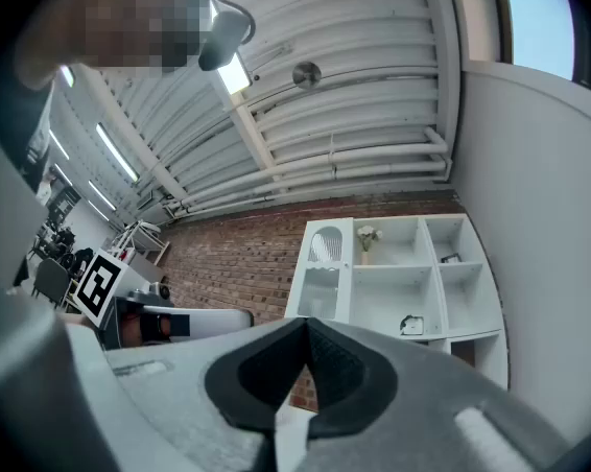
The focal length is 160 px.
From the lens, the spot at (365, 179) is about 1.496 m away.
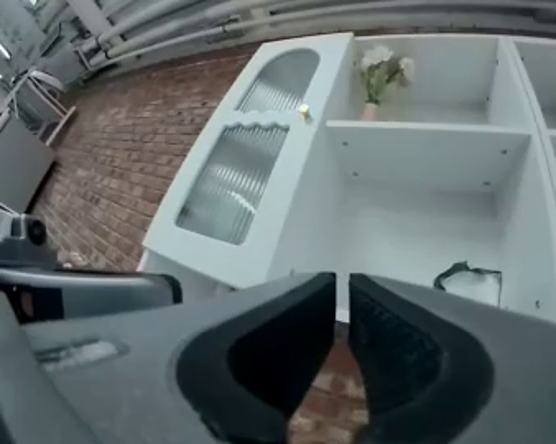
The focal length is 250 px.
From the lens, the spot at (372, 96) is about 0.550 m away.
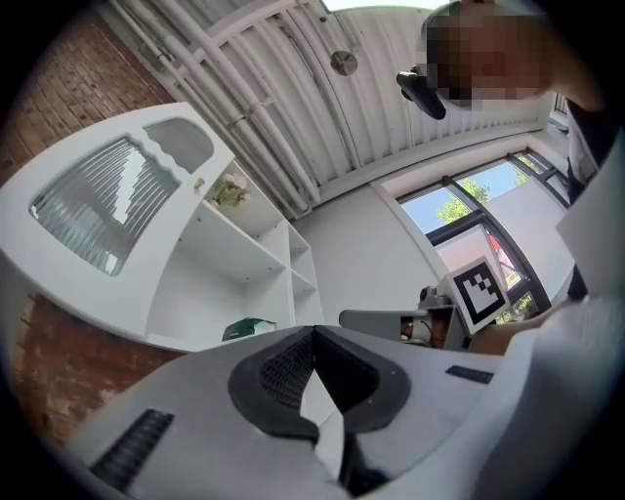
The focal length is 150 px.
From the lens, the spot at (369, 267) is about 1.186 m away.
